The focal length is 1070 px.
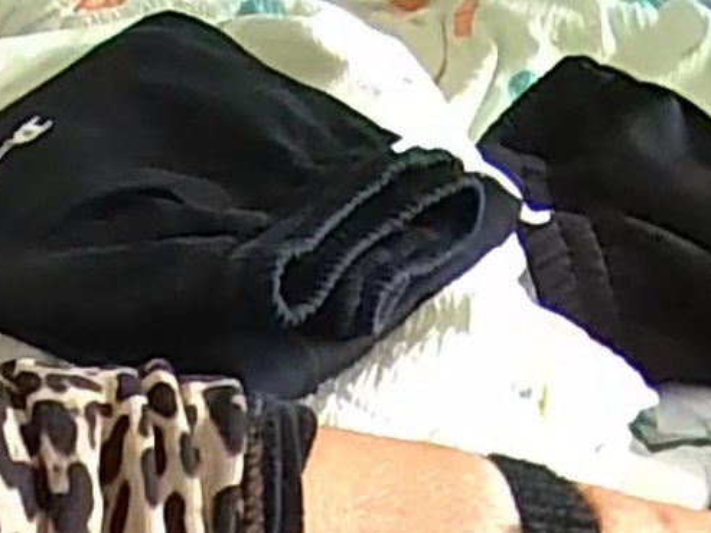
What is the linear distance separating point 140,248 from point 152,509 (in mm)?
278

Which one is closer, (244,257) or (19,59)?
(244,257)

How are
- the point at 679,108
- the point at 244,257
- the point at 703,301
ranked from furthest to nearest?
1. the point at 679,108
2. the point at 703,301
3. the point at 244,257

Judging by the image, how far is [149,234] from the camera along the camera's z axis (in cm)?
51.5

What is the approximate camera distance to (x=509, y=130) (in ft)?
2.927

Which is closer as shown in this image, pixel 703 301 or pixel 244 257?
pixel 244 257

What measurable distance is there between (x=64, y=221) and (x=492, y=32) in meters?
0.667

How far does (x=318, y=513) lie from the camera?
25.5 centimetres

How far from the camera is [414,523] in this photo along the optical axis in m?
0.263

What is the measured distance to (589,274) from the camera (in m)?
0.726

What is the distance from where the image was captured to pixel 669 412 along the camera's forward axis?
0.702 m

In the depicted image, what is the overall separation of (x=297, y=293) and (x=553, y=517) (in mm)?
218

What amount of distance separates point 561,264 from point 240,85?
241 millimetres

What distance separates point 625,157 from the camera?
2.671 ft

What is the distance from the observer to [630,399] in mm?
608

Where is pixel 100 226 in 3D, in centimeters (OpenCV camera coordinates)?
(-12.7, -2.0, 52.3)

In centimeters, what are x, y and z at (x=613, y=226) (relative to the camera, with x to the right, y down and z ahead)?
(16.8, -2.7, 74.9)

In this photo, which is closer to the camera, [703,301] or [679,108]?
[703,301]

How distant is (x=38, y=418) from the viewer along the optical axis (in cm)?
23.5

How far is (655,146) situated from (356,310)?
15.69 inches

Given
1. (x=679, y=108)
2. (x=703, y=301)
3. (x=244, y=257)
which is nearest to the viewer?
(x=244, y=257)

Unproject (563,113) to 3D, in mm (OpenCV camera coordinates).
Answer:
(164, -125, 902)

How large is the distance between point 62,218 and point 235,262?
11.9 cm
